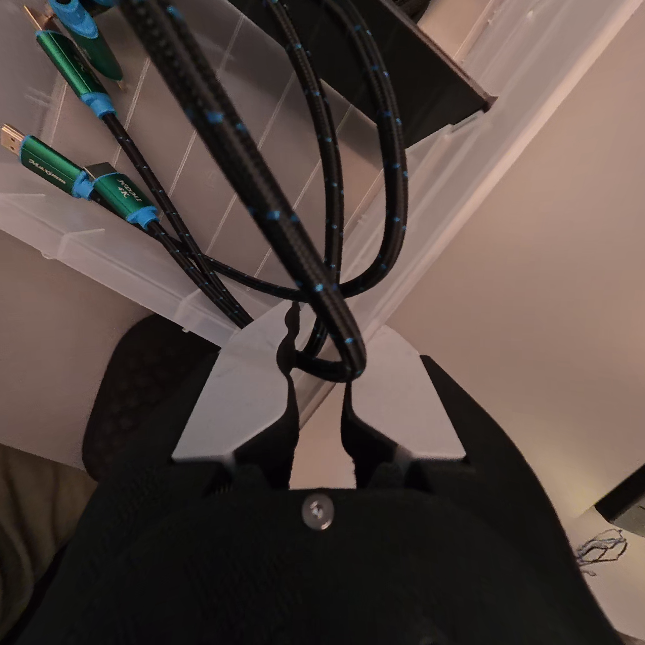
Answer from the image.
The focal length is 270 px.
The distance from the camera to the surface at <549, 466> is 25 centimeters.
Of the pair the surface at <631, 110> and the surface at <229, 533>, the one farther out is the surface at <631, 110>.
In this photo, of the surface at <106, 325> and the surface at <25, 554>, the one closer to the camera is the surface at <106, 325>.
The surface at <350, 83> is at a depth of 13 centimeters.
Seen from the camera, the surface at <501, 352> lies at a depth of 21 centimeters.
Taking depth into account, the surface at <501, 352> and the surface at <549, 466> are 14 centimeters apart.
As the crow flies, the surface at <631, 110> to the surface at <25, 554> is 64 centimeters.
